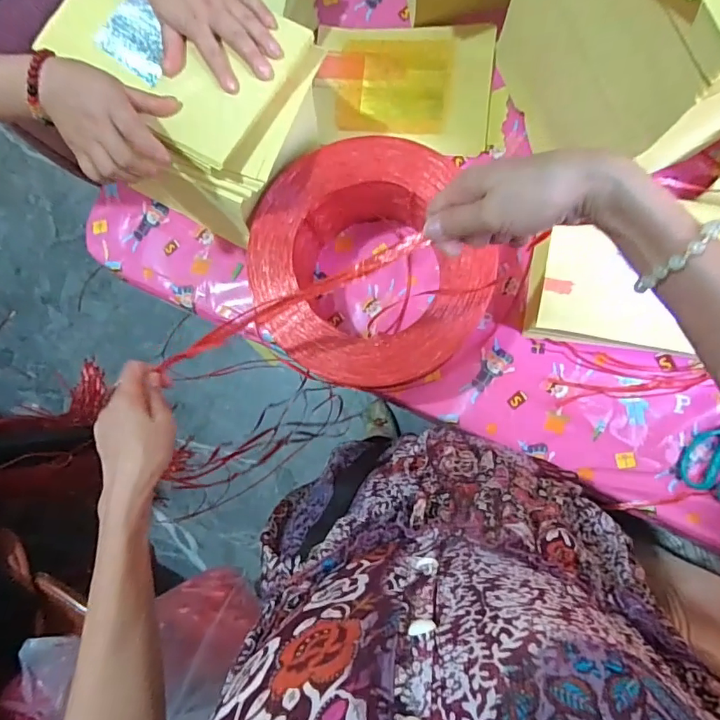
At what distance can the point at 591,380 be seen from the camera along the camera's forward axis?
0.60 m

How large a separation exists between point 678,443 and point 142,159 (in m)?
0.66

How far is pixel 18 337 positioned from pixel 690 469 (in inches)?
66.74

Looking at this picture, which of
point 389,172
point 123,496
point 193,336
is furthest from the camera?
point 193,336

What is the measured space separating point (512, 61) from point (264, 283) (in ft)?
1.33

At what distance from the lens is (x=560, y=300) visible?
0.54 m

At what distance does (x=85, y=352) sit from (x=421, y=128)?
1.26 metres

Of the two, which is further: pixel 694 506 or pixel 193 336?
pixel 193 336

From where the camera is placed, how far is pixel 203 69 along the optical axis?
48.7 centimetres

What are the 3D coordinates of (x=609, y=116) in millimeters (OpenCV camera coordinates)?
(230, -224, 456)

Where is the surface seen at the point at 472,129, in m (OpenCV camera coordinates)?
(0.146, -0.297, 0.638)

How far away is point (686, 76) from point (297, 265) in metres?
0.37

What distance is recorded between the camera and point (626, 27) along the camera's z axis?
39.6cm

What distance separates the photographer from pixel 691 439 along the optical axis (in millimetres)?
581

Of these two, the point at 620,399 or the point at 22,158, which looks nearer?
the point at 620,399

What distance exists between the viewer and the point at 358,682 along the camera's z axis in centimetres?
19.9

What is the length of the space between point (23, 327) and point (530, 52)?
154.9 centimetres

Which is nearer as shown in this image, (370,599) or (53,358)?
(370,599)

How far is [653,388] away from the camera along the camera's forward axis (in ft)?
1.94

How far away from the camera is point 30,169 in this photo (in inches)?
59.94

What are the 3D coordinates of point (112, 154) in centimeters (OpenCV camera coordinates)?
(-22.9, -19.0, 45.7)

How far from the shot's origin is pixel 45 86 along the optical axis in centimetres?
45.0

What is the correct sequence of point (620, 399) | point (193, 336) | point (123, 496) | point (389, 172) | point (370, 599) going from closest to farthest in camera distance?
point (370, 599) < point (123, 496) < point (389, 172) < point (620, 399) < point (193, 336)
